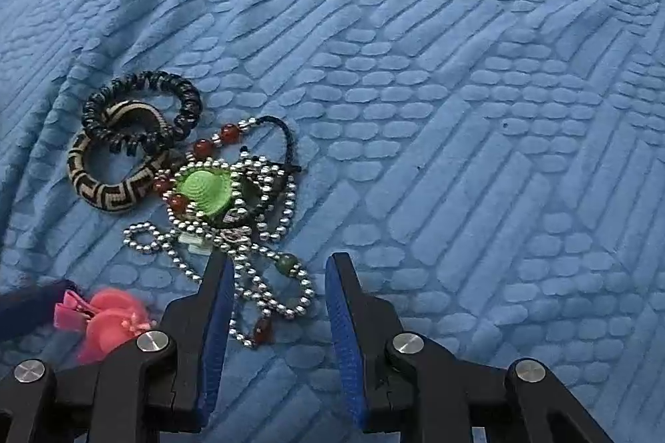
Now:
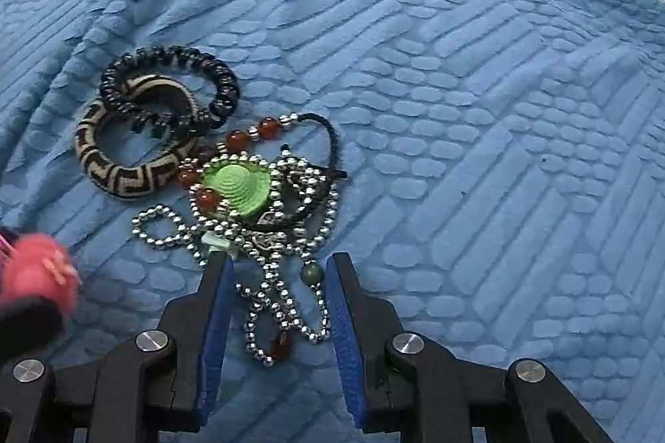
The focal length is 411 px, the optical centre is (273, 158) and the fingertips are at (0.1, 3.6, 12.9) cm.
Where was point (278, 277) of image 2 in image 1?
[248, 266]
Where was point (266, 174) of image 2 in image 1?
[228, 176]
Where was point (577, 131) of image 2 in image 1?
[541, 91]
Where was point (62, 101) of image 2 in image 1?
[55, 134]
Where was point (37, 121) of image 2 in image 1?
[35, 155]
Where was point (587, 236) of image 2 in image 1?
[559, 195]
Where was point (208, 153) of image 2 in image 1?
[178, 163]
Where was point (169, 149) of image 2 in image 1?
[144, 164]
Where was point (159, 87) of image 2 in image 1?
[133, 110]
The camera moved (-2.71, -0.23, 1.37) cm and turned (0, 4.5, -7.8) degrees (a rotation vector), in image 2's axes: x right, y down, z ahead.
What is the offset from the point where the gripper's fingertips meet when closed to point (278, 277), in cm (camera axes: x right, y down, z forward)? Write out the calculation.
Match in image 1: (248, 266)
Lens distortion: small
Corrected for the turn = (248, 266) rotated by (0, -4.5, 7.8) degrees = (201, 260)
Shift in x = 201 - 278 = -77 px
Pixels from centre = 201 - 273 = -72 px
Depth = (focal length * move right - pixels from centre * move ahead) / shift = (411 * (-2.71) - (-72) * 1.37) / (-77) = (-1113.81 - (-98.64)) / (-77) = -1015.17 / (-77) = 13.2 cm
Right of the camera = (x - centre x) * depth / focal length = (278 - 273) * 13.2 / 411 = 0.2 cm
Down from the camera = (y - centre y) * depth / focal length = (277 - 158) * 13.2 / 411 = 3.8 cm
From the fingertips = (right, down, depth) - fingertips = (0.2, 3.8, 13.2) - (0.1, 3.6, 12.9) = (0.1, 0.2, 0.3) cm
If I closed now, would that point be between the fingertips? yes
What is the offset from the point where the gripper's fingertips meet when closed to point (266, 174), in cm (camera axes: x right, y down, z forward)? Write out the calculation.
Match in image 1: (228, 176)
Lens distortion: small
Corrected for the turn = (228, 176) rotated by (0, -4.5, 7.8) degrees = (193, 168)
Shift in x = 193 - 266 = -73 px
Pixels from centre = 193 - 273 = -80 px
Depth = (focal length * move right - pixels from centre * move ahead) / shift = (411 * (-2.71) - (-80) * 1.37) / (-73) = (-1113.81 - (-109.6)) / (-73) = -1004.21 / (-73) = 13.8 cm
Right of the camera = (x - centre x) * depth / focal length = (266 - 273) * 13.8 / 411 = -0.2 cm
Down from the camera = (y - centre y) * depth / focal length = (174 - 158) * 13.8 / 411 = 0.5 cm
From the fingertips = (right, down, depth) - fingertips = (-0.2, 0.5, 13.8) - (0.1, 3.6, 12.9) = (-0.3, -3.1, 0.9) cm
If I closed now, would that point be between the fingertips? no
